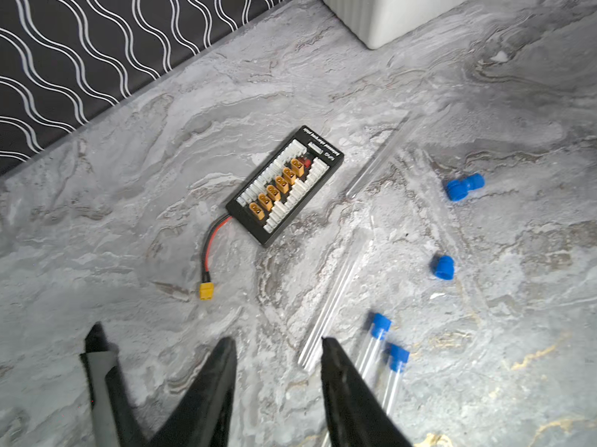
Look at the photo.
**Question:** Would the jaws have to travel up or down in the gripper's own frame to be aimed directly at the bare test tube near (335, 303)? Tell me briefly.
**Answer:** Go down.

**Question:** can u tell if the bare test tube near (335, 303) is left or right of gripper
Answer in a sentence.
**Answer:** The bare test tube near (335, 303) is positioned to the gripper's right.

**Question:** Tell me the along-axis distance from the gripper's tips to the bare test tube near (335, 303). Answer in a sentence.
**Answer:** Ignoring sideways offset, the bare test tube near (335, 303) is ahead of the fingertips along the gripper's axis by 133 mm.

